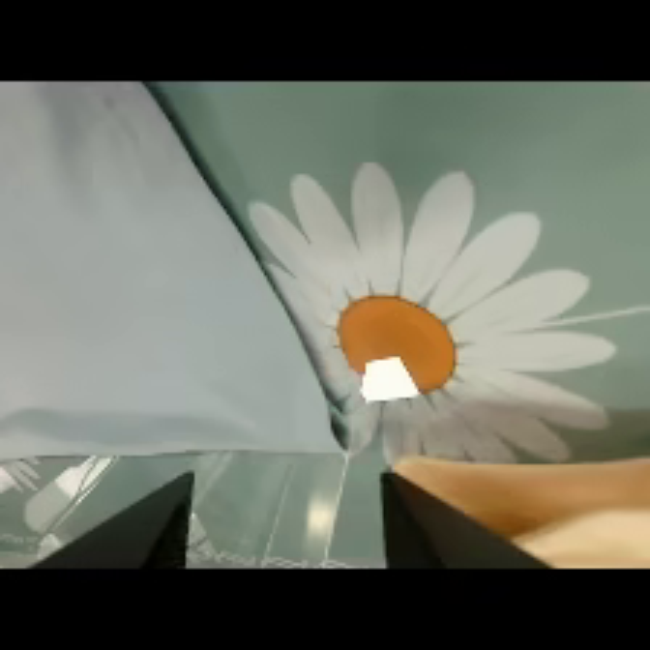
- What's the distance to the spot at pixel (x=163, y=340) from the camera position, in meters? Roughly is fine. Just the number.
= 0.28
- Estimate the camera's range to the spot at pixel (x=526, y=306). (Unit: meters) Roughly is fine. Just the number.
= 0.19
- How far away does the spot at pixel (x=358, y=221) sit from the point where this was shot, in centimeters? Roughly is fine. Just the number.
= 20
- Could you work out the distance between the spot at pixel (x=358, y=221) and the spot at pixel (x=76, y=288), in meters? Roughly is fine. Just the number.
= 0.14
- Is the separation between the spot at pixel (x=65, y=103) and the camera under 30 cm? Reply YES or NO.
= YES.
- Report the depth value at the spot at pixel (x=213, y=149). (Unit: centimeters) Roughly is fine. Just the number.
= 21
